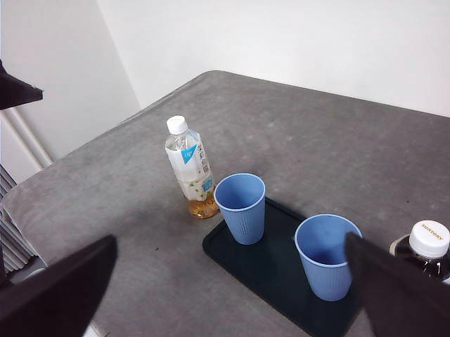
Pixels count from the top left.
> If someone said the blue cup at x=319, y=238 is to the right of the dark bottle at x=424, y=248 in this photo, would they be right?
no
> Suppose a pointer is wrongly resting on the blue cup instead of the dark bottle at x=424, y=248. To fix it, should it slide left or right in the picture?
right
> If a cord tied at the lens exactly reached the blue cup, would it be too short for the dark bottle at x=424, y=248?
no
> If a fog effect that thickens with distance were added to this image, which of the dark bottle at x=424, y=248 or the blue cup would stay more clearly visible?
the dark bottle
